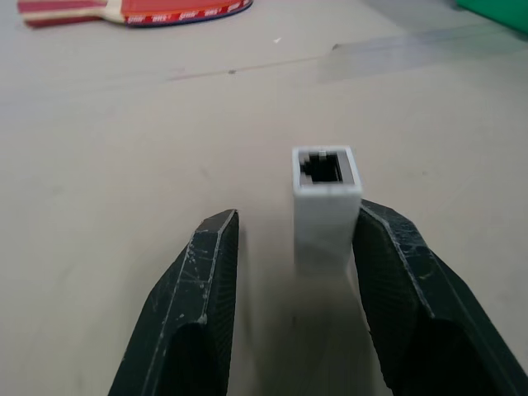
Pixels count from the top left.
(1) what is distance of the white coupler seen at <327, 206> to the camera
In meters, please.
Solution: I'd say 0.083 meters.
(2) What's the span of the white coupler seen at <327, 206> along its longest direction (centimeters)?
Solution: Maybe 3.8 centimeters.
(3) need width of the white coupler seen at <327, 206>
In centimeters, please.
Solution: Just about 1.7 centimeters.
